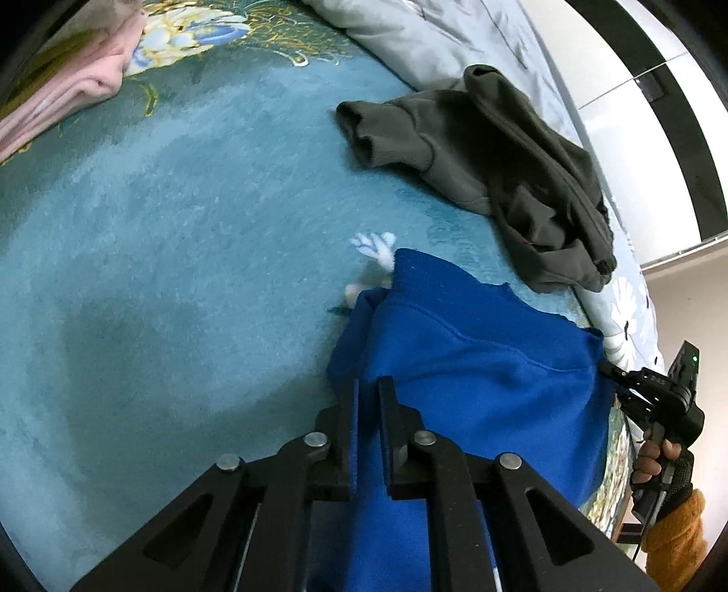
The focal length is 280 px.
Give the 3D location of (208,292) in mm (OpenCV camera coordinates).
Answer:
(-79, -10, 127)

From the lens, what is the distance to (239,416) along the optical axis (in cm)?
12.2

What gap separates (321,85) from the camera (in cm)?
19.3

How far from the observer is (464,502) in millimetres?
50

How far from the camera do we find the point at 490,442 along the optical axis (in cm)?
13.3

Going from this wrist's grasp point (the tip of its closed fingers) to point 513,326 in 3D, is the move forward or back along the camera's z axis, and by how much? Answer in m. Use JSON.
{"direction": "forward", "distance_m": 0.036}

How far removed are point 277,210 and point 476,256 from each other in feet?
0.554

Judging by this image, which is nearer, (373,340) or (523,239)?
(373,340)

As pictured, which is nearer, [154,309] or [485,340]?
[154,309]

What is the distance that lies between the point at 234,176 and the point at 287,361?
116 millimetres

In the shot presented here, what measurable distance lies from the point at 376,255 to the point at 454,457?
0.137 m

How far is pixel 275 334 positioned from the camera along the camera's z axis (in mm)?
139

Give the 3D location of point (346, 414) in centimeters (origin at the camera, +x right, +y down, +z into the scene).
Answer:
(-0.5, 3.4, 8.8)

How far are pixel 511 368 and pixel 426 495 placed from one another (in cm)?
11.5

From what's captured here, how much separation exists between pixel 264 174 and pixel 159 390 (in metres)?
0.138

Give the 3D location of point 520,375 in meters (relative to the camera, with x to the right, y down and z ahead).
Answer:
(0.099, 0.040, 0.153)

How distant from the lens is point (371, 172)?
19.3 centimetres

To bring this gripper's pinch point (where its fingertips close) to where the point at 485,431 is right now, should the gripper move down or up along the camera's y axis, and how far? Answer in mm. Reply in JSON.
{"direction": "down", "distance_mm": 32}

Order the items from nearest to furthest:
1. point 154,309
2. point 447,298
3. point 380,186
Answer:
point 154,309 < point 447,298 < point 380,186

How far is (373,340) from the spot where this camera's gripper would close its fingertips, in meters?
0.022

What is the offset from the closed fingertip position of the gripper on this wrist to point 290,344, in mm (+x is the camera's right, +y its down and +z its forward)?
(-37, -18, 12)

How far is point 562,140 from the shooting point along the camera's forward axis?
19.5 centimetres

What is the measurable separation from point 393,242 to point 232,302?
0.368 feet

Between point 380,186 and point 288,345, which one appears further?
point 380,186

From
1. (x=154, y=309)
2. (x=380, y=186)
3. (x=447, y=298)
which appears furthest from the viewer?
(x=380, y=186)

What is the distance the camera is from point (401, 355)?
0.132m

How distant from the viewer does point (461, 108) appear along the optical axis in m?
0.217
